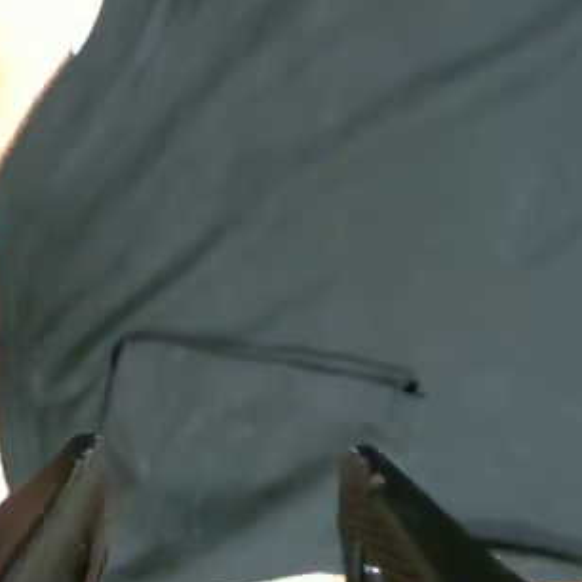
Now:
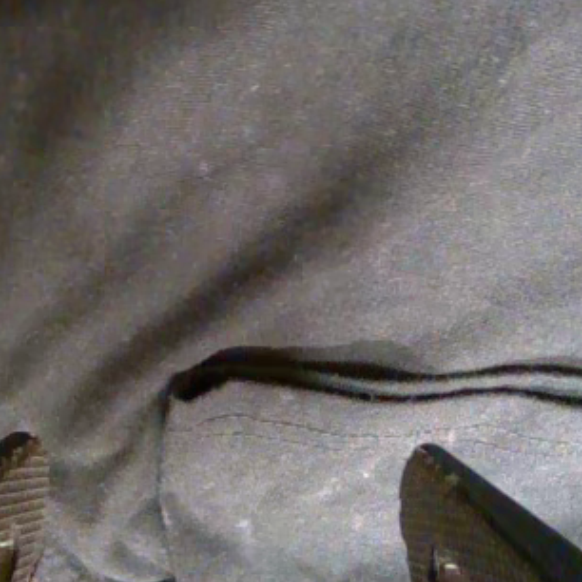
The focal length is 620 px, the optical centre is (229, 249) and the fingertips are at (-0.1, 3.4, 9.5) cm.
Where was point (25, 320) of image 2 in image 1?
[60, 296]
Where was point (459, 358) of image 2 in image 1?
[256, 335]
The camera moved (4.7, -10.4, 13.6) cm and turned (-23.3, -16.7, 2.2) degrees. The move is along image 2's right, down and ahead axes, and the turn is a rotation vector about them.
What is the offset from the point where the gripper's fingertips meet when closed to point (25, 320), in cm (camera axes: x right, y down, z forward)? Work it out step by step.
In image 1: (60, 296)
Lens distortion: small
With the camera's turn undone = (60, 296) rotated by (23.3, 16.7, -2.2) degrees = (240, 40)
Disparity in y = 40 - 320 = -280 px
Pixels from centre = 40 - 249 = -209 px
Depth = (focal length × move down - pixels from centre × move ahead) / disparity = (620 × (-10.4) - (-209) × 13.6) / (-280) = (-6448 - (-2842.4)) / (-280) = -3605.6 / (-280) = 12.9 cm
Right of the camera = (x - centre x) × depth / focal length = (25 - 229) × 12.9 / 620 = -4.2 cm
Down from the camera = (y - centre y) × depth / focal length = (320 - 249) × 12.9 / 620 = 1.5 cm
From the fingertips = (right, down, depth) - fingertips = (-4.2, 1.5, 12.9) - (-0.1, 3.4, 9.5) = (-4.1, -1.9, 3.4) cm
Between the fingers? no
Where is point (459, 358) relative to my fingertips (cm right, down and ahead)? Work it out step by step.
In image 1: (256, 335)
Lens distortion: small
With the camera's turn undone = (256, 335) rotated by (23.3, 16.7, -2.2) degrees = (450, 69)
Disparity in y = 69 - 358 = -289 px
Pixels from centre = 69 - 249 = -180 px
Depth = (focal length × move down - pixels from centre × move ahead) / disparity = (620 × (-10.4) - (-180) × 13.6) / (-289) = (-6448 - (-2448)) / (-289) = -4000 / (-289) = 13.8 cm
Right of the camera = (x - centre x) × depth / focal length = (459 - 229) × 13.8 / 620 = 5.1 cm
Down from the camera = (y - centre y) × depth / focal length = (358 - 249) × 13.8 / 620 = 2.4 cm
From the fingertips = (right, down, depth) - fingertips = (5.1, 2.4, 13.8) - (-0.1, 3.4, 9.5) = (5.2, -1.0, 4.3) cm
Between the fingers? no
